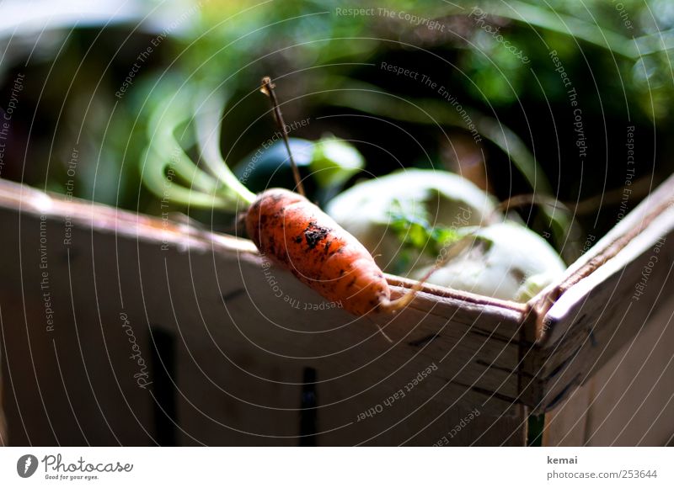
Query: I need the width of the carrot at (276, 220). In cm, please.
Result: 3.6 centimeters
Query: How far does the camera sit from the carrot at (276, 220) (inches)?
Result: 17.1 inches
